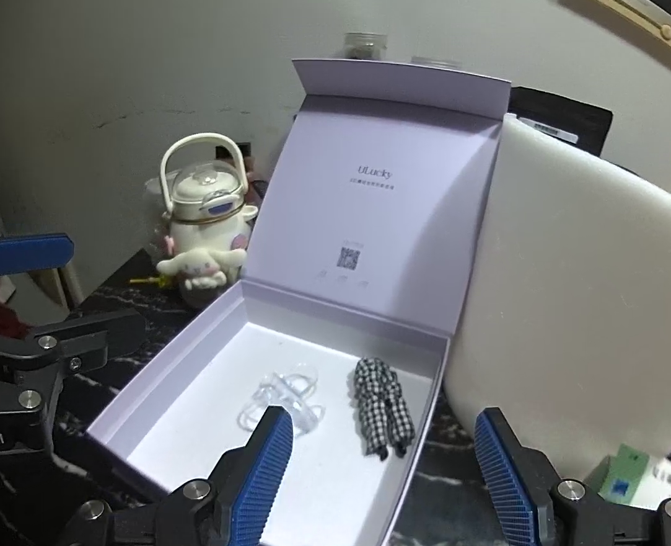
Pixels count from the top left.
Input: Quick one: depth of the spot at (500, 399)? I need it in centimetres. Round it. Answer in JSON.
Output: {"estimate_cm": 27}
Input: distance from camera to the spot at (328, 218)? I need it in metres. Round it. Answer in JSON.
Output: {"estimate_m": 0.37}
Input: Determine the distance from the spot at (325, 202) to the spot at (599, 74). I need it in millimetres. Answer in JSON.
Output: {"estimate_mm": 444}
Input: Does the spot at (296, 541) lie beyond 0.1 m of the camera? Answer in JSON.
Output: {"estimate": true}
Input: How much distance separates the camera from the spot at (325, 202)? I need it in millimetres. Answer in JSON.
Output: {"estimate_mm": 376}
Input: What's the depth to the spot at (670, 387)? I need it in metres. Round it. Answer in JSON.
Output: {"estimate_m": 0.15}
